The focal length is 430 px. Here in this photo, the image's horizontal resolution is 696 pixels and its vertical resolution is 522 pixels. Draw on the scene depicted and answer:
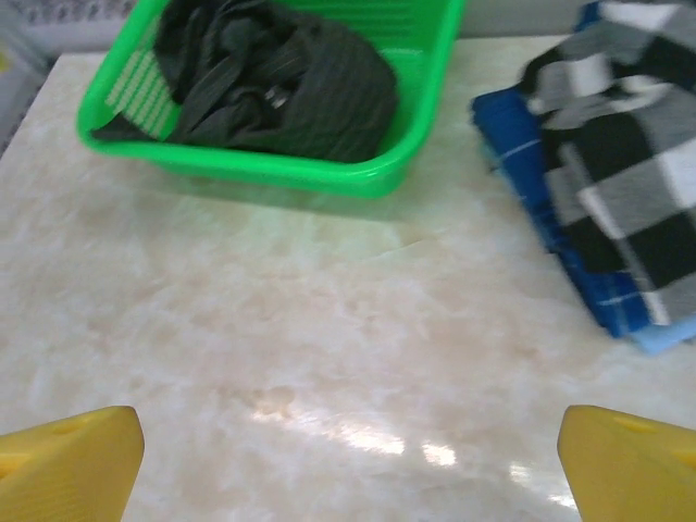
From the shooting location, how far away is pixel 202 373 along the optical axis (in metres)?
0.405

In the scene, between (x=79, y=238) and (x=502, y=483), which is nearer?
(x=502, y=483)

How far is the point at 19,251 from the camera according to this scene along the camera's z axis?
20.82 inches

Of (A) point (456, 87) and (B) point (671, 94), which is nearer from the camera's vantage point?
(B) point (671, 94)

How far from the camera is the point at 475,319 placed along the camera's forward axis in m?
0.363

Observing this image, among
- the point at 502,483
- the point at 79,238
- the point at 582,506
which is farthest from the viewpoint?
the point at 79,238

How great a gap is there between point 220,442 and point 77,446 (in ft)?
1.096

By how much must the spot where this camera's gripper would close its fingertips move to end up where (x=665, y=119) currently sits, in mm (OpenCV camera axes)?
(180, -119, 147)

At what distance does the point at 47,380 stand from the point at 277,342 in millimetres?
261

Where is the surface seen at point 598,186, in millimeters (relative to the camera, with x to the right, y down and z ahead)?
(147, -46, 249)

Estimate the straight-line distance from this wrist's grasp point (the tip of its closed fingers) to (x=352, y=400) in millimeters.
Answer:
280

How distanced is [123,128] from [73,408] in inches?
11.62

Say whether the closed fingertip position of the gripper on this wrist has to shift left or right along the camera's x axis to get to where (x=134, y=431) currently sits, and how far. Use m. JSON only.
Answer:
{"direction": "left", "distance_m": 0.047}

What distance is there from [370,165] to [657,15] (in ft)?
0.643

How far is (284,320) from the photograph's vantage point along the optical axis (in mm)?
405

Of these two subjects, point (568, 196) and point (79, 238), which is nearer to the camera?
point (568, 196)

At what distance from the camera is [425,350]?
0.363m

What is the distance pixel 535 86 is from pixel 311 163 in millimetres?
176

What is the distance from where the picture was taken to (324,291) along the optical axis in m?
0.406

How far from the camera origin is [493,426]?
0.329 m

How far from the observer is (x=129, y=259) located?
1.574 ft

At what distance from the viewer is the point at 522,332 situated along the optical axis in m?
0.349

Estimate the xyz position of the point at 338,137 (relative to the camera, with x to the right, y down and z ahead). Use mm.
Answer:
(-9, -119, 398)

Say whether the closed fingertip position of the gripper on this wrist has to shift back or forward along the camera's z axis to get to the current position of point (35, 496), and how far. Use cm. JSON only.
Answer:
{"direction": "back", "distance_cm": 2.9}

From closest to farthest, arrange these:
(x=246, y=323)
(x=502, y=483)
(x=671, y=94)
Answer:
(x=671, y=94)
(x=502, y=483)
(x=246, y=323)

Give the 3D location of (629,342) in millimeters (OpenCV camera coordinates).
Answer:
(217, 59, 327)

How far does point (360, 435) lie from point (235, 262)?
21.2 cm
